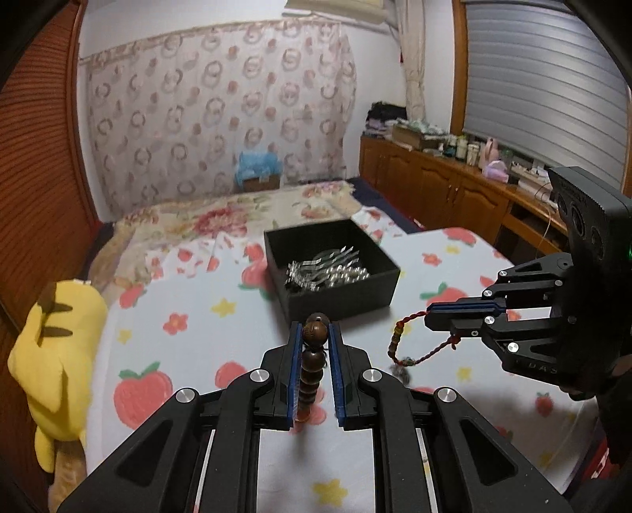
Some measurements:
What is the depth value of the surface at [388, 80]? 1741 millimetres
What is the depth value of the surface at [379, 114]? 1787 millimetres
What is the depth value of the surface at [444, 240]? 418 millimetres
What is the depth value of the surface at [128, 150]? 1342 millimetres
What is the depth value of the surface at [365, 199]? 1269 millimetres
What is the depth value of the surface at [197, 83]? 1292 millimetres
